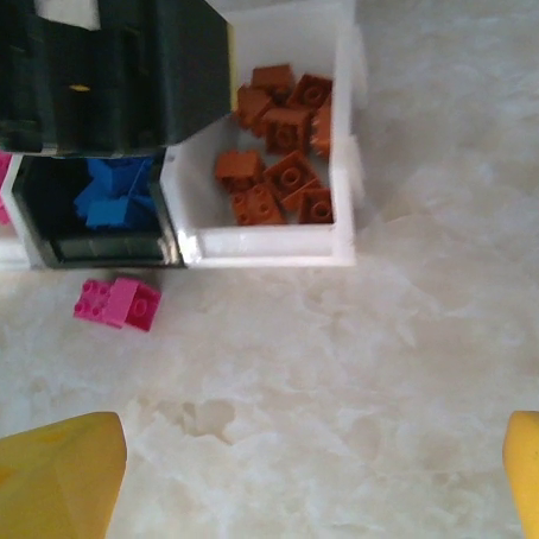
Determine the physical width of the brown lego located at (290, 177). Approx. 3.3 cm
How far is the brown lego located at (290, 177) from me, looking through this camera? Approx. 34.5 cm
